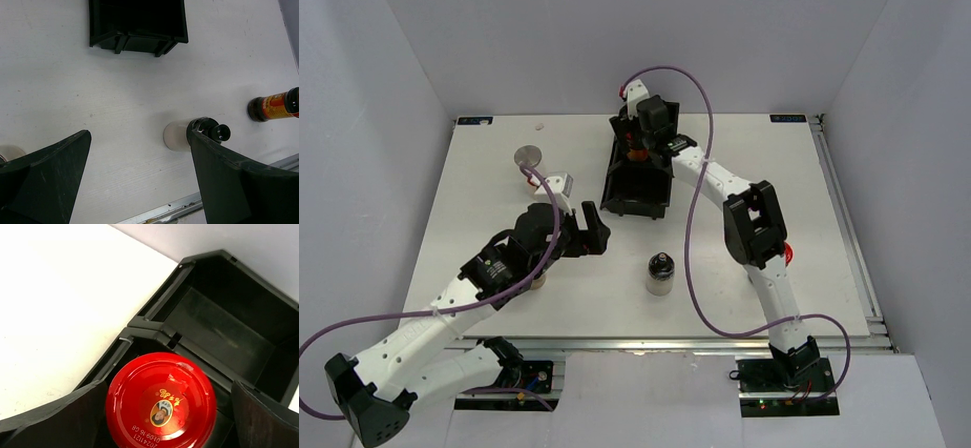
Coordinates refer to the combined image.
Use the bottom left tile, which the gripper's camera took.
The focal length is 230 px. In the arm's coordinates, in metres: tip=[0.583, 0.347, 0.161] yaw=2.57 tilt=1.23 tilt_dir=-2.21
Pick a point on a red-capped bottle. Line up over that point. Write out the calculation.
Red-capped bottle: at (161, 407)
Spot straight below the gripper: (167, 386)
Error right in the image: about -0.007 m
Error up in the image: about -0.017 m
Image right, in the arm's axes = (cos(yaw), sin(yaw)) = (cos(2.57), sin(2.57)) = (-0.841, 0.541)
Image up, in the arm's axes = (-sin(yaw), cos(yaw)) = (-0.541, -0.841)
Move = error right * image right + error up * image up = -0.007 * (-0.841, 0.541) + (-0.017) * (-0.541, -0.841) = (0.015, 0.011) m
New position = tip + move = (0.583, 0.347) + (0.015, 0.011) = (0.598, 0.358) m
Length of the move = sqrt(0.015^2 + 0.011^2) = 0.019 m
Lined up before moving (within 0.02 m)? 0.019 < 0.02, so yes
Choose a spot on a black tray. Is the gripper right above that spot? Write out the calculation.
Black tray: at (247, 336)
Spot straight below the gripper: (167, 386)
Error right in the image: about 0.125 m
Error up in the image: about 0.104 m
Image right, in the arm's axes = (cos(yaw), sin(yaw)) = (cos(2.57), sin(2.57)) = (-0.841, 0.541)
Image up, in the arm's axes = (-sin(yaw), cos(yaw)) = (-0.541, -0.841)
Move = error right * image right + error up * image up = 0.125 * (-0.841, 0.541) + 0.104 * (-0.541, -0.841) = (-0.161, -0.020) m
New position = tip + move = (0.583, 0.347) + (-0.161, -0.020) = (0.422, 0.327) m
Length of the move = sqrt((-0.161)^2 + (-0.020)^2) = 0.162 m
Lined up (within 0.02 m)? 0.162 >= 0.02, so no
